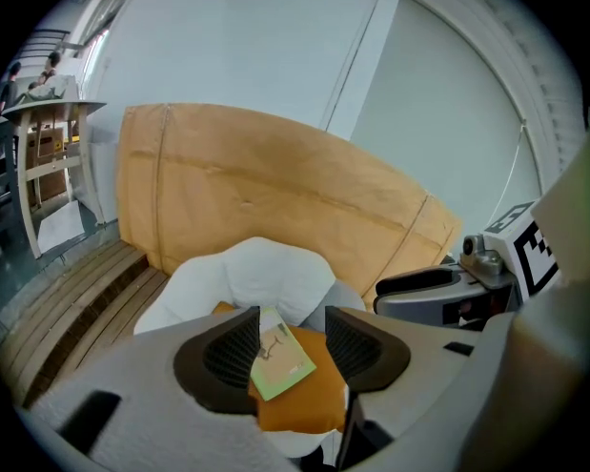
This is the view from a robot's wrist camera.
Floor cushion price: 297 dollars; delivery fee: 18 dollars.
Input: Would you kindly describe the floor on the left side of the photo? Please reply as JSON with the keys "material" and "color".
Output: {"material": "wood-look slats", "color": "brown"}
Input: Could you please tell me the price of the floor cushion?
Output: The floor cushion costs 297 dollars.
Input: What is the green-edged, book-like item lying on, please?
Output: An orange-brown cushion-like surface
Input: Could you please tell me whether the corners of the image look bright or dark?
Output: Dark, nearly black
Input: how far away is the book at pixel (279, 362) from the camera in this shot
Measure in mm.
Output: 306
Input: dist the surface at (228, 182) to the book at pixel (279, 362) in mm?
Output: 636
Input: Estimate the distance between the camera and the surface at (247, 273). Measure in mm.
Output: 505
